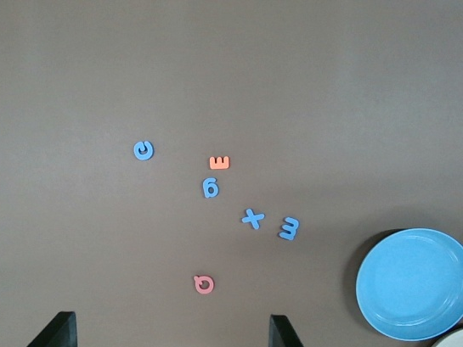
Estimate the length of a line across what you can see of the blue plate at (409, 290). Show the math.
True size ≈ 19.4 cm
Opposite edges: (409, 229), (409, 340)
Size in the image = 340 − 229 = 111 px
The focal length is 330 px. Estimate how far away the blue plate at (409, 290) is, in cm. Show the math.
Distance = focal length × true size ÷ size in the image = 330 × 19.4 ÷ 111 = 57.7 cm
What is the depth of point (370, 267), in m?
0.564
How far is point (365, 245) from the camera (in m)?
0.571
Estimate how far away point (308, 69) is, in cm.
54.0
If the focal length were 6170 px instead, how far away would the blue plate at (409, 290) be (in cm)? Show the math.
Distance = focal length × true size ÷ size in the image = 6170 × 19.4 ÷ 111 = 1078.4 cm
